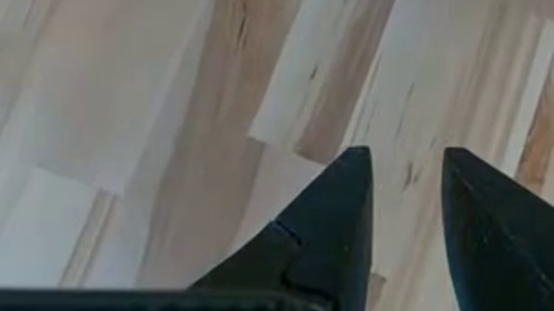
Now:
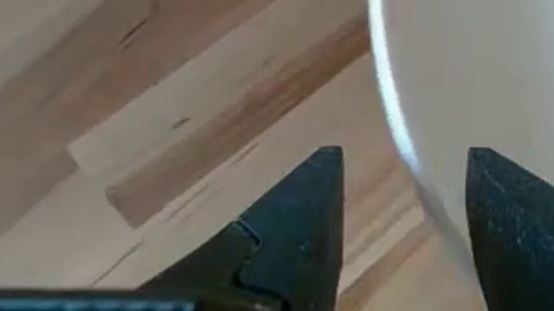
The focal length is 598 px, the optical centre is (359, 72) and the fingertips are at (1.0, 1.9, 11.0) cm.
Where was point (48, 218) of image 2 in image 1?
[268, 189]
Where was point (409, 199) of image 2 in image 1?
[536, 23]
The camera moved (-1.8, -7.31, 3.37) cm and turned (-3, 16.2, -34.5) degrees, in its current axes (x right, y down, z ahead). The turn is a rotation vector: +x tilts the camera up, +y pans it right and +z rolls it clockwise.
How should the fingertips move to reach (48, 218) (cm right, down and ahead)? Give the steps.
In image 1: (268, 189)
Lens distortion: small
With the camera's turn undone = (268, 189) rotated by (3, -16.2, 34.5) degrees = (46, 37)
Shift in y = 37 - 218 = -181 px
Pixels from centre = 37 - 72 = -35 px
Depth = (focal length × move down - pixels from centre × move ahead) / shift = (598 × (-7.31) - (-35) × 3.37) / (-181) = (-4371.38 - (-117.95)) / (-181) = -4253.43 / (-181) = 23.5 cm
Right of the camera = (x - centre x) × depth / focal length = (48 - 359) × 23.5 / 598 = -12.2 cm
Down from the camera = (y - centre y) × depth / focal length = (218 - 72) × 23.5 / 598 = 5.7 cm
From the fingertips = (right, down, depth) - fingertips = (-12.2, 5.7, 23.5) - (1.0, 1.9, 11.0) = (-13.2, 3.8, 12.5) cm
Between the fingers? no
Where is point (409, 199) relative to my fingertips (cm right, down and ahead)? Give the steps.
In image 1: (536, 23)
Lens distortion: small
With the camera's turn undone = (536, 23) rotated by (3, -16.2, 34.5) degrees = (377, 52)
Shift in y = 52 - 199 = -147 px
Pixels from centre = 52 - 72 = -20 px
Depth = (focal length × move down - pixels from centre × move ahead) / shift = (598 × (-7.31) - (-20) × 3.37) / (-147) = (-4371.38 - (-67.4)) / (-147) = -4303.98 / (-147) = 29.3 cm
Right of the camera = (x - centre x) × depth / focal length = (409 - 359) × 29.3 / 598 = 2.4 cm
Down from the camera = (y - centre y) × depth / focal length = (199 - 72) × 29.3 / 598 = 6.2 cm
From the fingertips = (right, down, depth) - fingertips = (2.4, 6.2, 29.3) - (1.0, 1.9, 11.0) = (1.4, 4.3, 18.3) cm
Between the fingers? no
